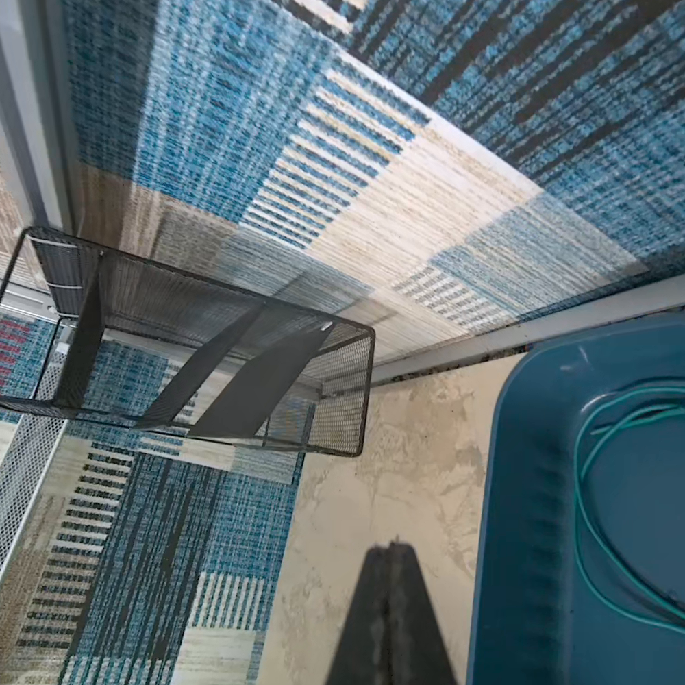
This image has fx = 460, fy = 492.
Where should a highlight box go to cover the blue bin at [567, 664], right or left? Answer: Right
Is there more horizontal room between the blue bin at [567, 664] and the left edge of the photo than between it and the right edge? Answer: Yes
